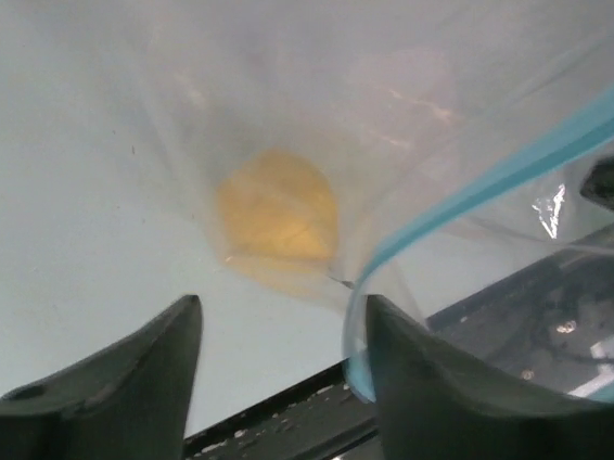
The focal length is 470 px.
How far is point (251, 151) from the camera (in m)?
0.347
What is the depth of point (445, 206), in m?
0.384
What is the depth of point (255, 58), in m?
0.336
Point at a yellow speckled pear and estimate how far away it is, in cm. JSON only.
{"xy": [277, 201], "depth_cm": 35.8}
